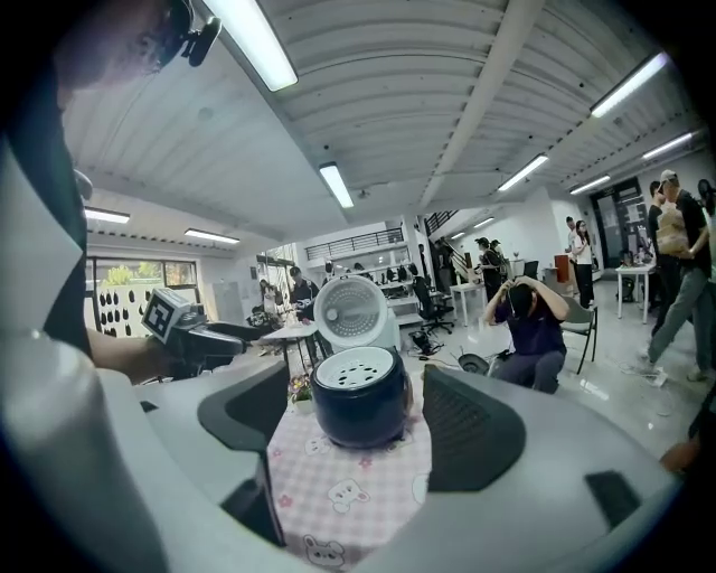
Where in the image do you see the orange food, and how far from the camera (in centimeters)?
orange food not found
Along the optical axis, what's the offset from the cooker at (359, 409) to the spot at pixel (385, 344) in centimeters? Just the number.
206
